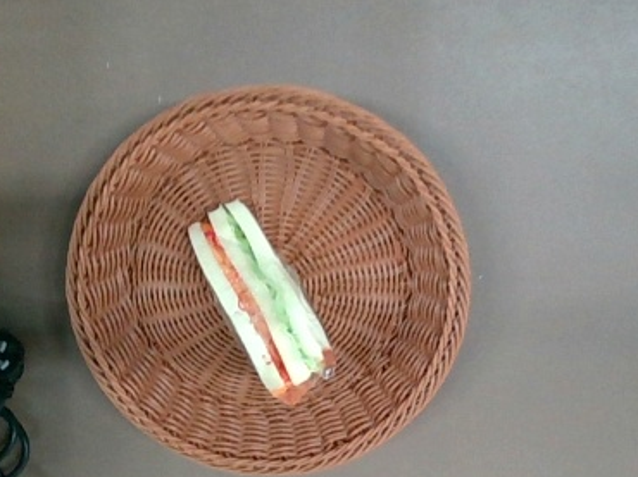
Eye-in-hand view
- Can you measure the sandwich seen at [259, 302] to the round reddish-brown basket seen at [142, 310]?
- 133 mm
